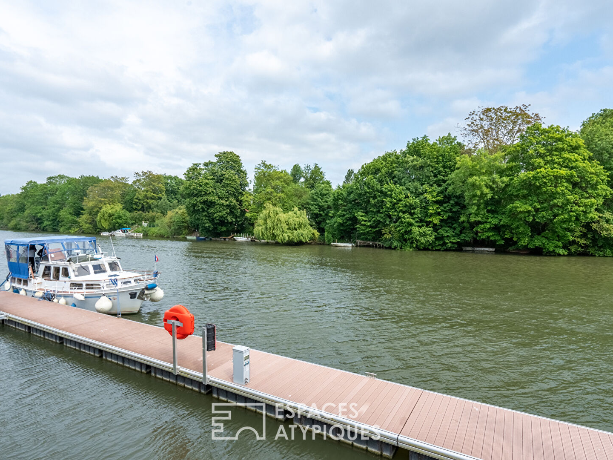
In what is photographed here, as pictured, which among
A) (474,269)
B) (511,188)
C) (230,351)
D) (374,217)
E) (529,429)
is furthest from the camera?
(374,217)

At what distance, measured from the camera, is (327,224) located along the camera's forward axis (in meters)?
58.9

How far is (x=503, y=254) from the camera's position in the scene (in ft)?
132

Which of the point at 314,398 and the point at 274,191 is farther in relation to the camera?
the point at 274,191

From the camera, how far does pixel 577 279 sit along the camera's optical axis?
23.9 metres

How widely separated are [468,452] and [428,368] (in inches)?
183

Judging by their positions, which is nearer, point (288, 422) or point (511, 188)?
point (288, 422)

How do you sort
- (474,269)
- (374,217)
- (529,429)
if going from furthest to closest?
1. (374,217)
2. (474,269)
3. (529,429)

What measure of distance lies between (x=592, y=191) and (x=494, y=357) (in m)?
36.4

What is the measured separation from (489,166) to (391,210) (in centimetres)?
1309

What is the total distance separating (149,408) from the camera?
25.6 ft

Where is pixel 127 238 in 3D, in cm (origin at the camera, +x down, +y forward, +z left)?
(169, 6740, 3656)

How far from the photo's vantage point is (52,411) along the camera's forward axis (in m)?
7.64

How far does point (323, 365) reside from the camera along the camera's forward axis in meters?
9.55

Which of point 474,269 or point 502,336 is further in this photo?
point 474,269

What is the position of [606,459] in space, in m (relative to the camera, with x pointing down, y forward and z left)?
(3.62, 5.44, -4.73)

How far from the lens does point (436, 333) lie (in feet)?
42.8

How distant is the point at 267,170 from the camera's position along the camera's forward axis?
2642 inches

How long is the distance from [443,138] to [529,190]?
1623 centimetres

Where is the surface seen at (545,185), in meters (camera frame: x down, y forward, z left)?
(-4.88, 37.29, -25.99)

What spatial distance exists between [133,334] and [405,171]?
150 ft

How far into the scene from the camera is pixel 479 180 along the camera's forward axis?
1621 inches

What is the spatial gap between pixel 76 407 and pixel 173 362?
236cm
